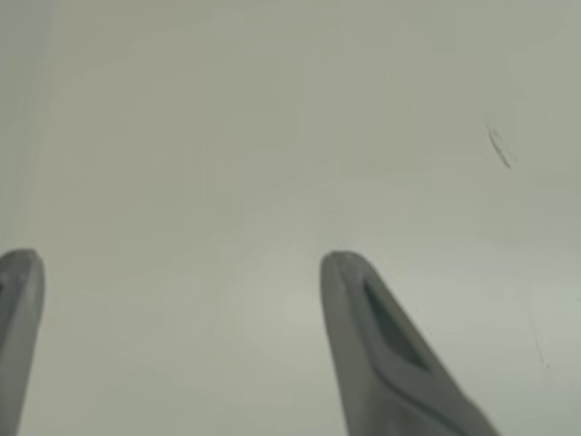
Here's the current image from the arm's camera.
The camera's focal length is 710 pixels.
> Does the point at [488, 28] appear deeper in the image than the point at [529, 198]?
Yes.
> Work out how far the point at [488, 28] is from the point at [560, 81]. Answer in metres. A rough figure will do. Leave out the unit.
0.08
> Order the point at [178, 205] and the point at [560, 81] by distance to the camera: which is closest?
point at [178, 205]
> please estimate depth for the point at [352, 182]
Answer in metres. A rough figure will do. Leave out the unit.
0.53
> Estimate how far from the lens the point at [281, 77] is. Answer in metres. A rough figure will do. Leave out the unit.
0.57
> Estimate the real-world distance between the point at [281, 77] and the point at [529, 198]. Answer in metres. A rough figure will do. Leave out the unit.
0.21
> Find the distance between the point at [519, 305] and the camera. Answer in metres. A rough figure will do. Leave out the unit.
0.51
